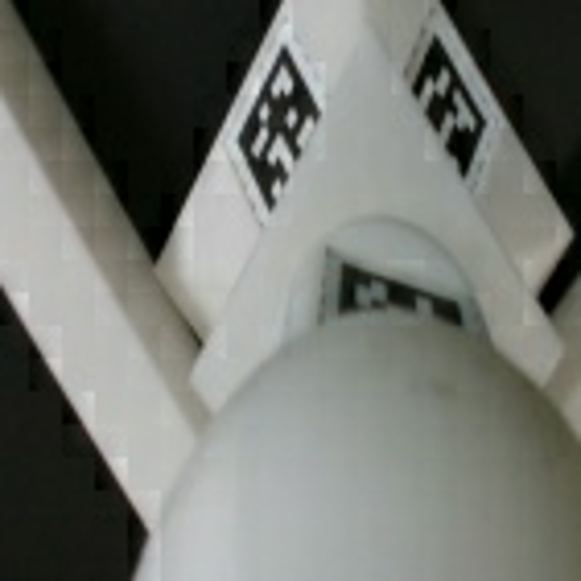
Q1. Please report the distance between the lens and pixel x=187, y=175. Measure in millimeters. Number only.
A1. 192

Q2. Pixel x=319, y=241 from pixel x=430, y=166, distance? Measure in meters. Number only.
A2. 0.02

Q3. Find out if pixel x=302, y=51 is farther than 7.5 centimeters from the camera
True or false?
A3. True

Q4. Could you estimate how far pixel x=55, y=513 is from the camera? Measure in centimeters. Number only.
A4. 21

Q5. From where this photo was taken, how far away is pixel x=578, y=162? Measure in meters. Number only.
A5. 0.18

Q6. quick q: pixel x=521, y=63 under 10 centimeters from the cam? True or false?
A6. False

